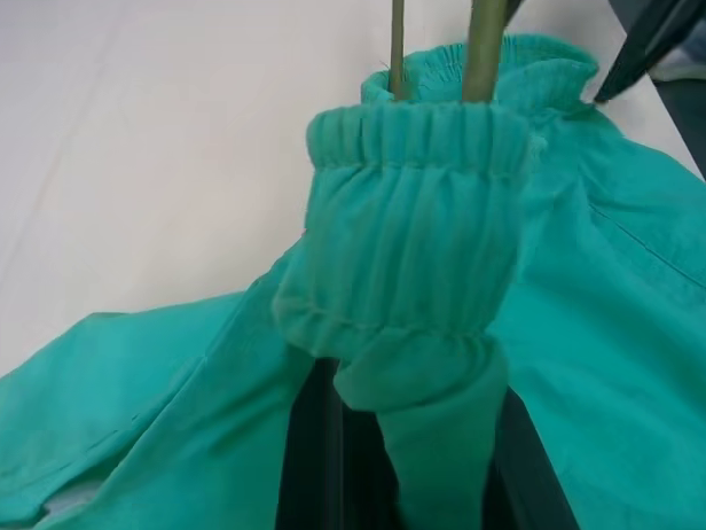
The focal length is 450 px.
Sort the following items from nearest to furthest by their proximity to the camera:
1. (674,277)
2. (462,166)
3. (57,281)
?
1. (462,166)
2. (674,277)
3. (57,281)

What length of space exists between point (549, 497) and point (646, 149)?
18.8cm

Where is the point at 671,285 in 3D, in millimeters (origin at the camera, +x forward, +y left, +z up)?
(158, -112, -7)

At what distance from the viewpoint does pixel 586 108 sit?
208 millimetres

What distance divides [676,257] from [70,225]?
0.309 metres

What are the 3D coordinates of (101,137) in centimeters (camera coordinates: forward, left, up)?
(31.4, 17.6, 9.0)

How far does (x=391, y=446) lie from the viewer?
2.37 inches

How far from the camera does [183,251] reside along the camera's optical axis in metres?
0.243

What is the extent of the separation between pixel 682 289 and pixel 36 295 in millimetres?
302

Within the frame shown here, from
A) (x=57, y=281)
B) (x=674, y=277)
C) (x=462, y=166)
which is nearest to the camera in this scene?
(x=462, y=166)

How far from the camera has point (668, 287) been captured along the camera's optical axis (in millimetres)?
157

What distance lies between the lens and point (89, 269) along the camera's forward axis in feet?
0.815

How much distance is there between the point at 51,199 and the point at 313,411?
0.298 m

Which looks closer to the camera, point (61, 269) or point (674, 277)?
point (674, 277)

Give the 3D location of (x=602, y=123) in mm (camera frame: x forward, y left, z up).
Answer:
(204, -113, 64)

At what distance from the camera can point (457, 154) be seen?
0.182 feet

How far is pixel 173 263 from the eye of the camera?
0.239m

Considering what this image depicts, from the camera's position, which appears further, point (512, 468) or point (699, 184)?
point (699, 184)

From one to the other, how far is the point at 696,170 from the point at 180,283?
0.836ft

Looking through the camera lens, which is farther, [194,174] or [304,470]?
[194,174]

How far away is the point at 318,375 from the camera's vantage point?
0.068 meters

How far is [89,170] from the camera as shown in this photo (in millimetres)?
295

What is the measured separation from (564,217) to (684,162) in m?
0.088
